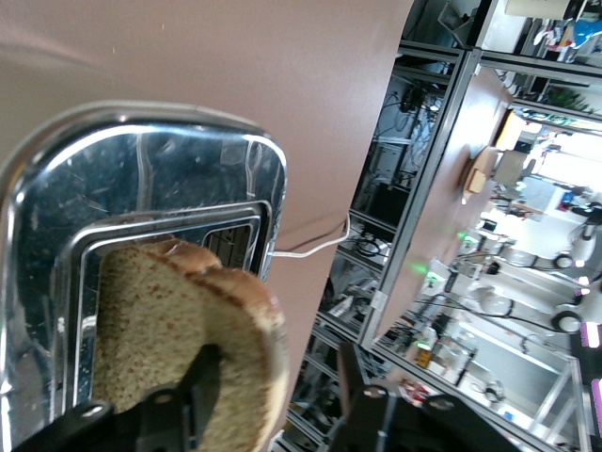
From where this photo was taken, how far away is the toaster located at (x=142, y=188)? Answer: The toaster located at (x=142, y=188) has a depth from the camera of 13.9 centimetres.
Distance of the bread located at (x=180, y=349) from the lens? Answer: The z-distance from the camera to the bread located at (x=180, y=349) is 16.1 centimetres.
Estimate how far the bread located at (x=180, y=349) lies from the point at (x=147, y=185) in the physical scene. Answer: The Euclidean distance from the point at (x=147, y=185) to the bread located at (x=180, y=349) measures 7.4 centimetres.
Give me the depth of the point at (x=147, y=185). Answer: The estimated depth of the point at (x=147, y=185) from the camera is 14.0 centimetres.
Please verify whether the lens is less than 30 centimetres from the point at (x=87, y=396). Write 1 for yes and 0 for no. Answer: 1
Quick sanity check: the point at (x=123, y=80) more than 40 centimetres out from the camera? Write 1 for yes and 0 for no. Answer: 0
